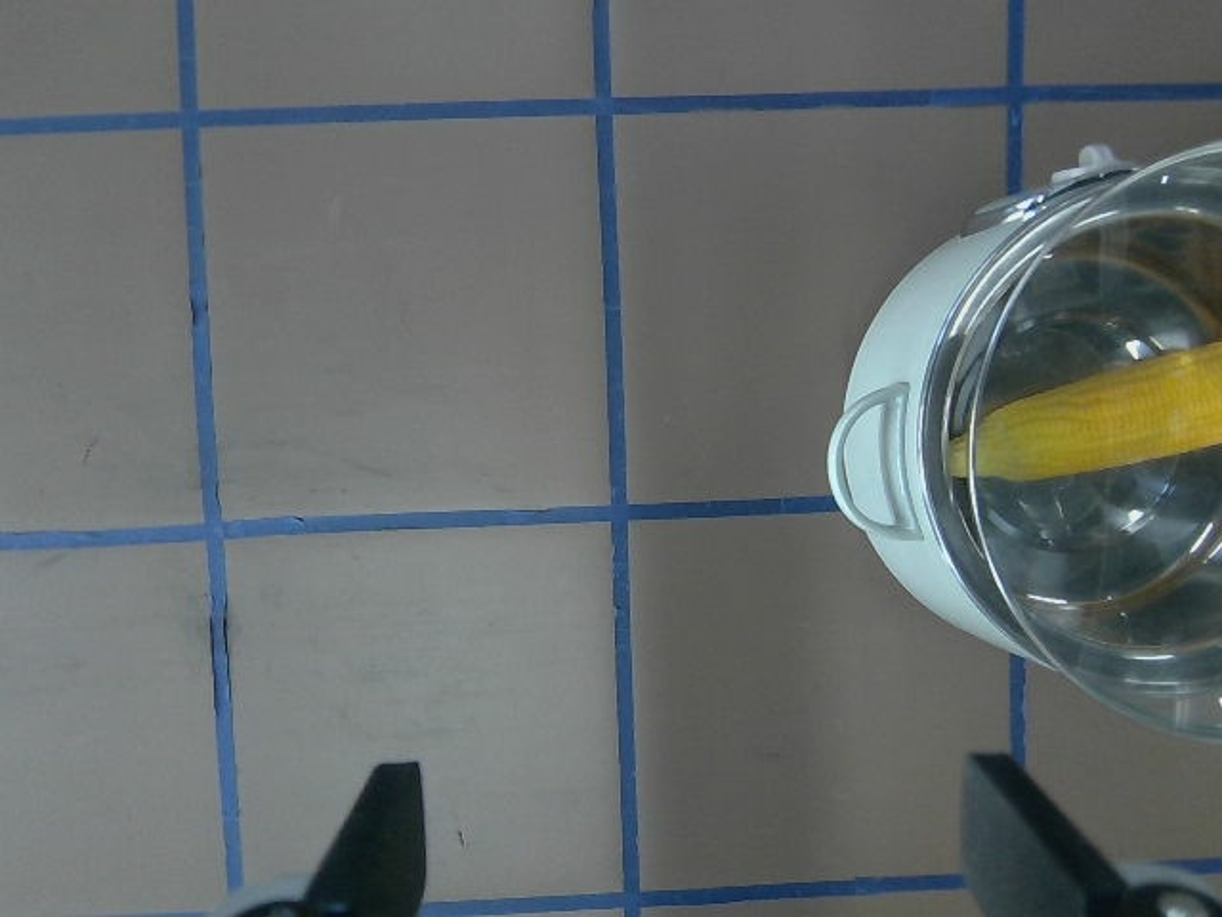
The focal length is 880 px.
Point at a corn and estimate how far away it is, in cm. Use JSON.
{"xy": [1148, 409], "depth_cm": 43.4}
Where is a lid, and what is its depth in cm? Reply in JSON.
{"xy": [1089, 453], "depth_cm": 43.7}
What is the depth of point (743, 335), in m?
0.521
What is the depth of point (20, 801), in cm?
52.6
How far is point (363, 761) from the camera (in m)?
0.529
